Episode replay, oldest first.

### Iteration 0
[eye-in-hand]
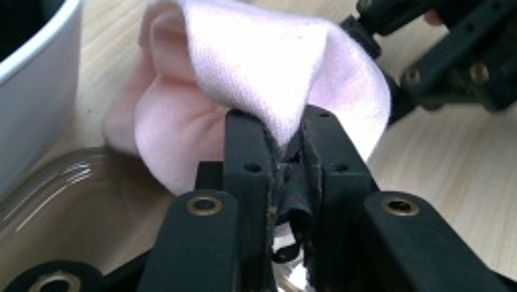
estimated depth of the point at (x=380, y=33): 7.7 inches

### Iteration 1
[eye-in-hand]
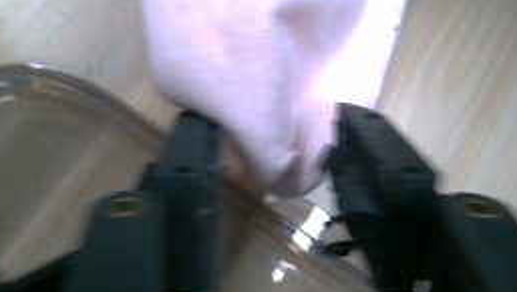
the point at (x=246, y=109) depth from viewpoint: 3.5 inches
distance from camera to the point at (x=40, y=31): 5.2 inches
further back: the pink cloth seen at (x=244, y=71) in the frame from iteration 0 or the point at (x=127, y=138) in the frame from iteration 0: the point at (x=127, y=138) in the frame from iteration 0
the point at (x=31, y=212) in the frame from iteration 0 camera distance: 5.9 inches
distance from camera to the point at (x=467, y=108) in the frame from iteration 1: 6.7 inches
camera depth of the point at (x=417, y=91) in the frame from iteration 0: 6.1 inches
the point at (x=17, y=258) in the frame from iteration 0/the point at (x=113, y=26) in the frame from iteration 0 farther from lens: the point at (x=113, y=26) in the frame from iteration 0
